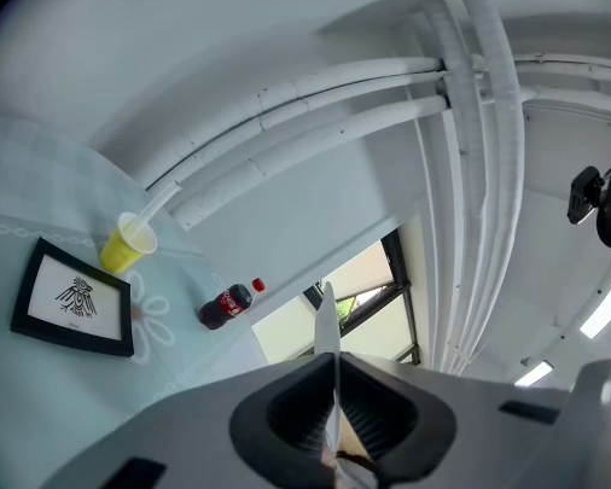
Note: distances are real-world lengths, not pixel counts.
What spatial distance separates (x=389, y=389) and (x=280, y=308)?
144.9 centimetres

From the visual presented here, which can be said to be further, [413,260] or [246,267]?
[413,260]

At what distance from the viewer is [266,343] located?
150.1cm

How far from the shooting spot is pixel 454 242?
112.5cm

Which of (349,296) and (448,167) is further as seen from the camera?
(349,296)

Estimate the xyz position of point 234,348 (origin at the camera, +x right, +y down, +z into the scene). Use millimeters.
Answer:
(-180, 249, 399)

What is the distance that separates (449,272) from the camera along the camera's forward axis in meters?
1.309

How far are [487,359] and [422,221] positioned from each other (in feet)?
13.887

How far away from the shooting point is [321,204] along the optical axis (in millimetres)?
875

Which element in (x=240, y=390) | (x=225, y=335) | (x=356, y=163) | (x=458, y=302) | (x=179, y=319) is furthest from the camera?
(x=458, y=302)

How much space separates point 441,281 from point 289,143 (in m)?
1.770

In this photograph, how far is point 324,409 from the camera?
2.94 inches

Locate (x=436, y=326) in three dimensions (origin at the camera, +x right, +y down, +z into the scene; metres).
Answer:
(1.646, 1.020, 1.813)

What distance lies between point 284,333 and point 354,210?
4.001 feet

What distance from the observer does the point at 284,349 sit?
159.2 centimetres

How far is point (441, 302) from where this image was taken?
161.1 centimetres

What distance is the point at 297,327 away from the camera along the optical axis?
1.539 m

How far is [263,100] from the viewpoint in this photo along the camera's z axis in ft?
1.580

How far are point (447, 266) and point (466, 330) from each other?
909mm

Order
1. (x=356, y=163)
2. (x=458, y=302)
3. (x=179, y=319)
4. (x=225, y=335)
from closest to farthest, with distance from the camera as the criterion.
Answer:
(x=179, y=319)
(x=225, y=335)
(x=356, y=163)
(x=458, y=302)

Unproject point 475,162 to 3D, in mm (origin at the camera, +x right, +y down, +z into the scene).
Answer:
(838, -452, 672)

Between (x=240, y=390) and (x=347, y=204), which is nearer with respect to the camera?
(x=240, y=390)

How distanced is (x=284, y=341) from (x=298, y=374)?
5.615 feet
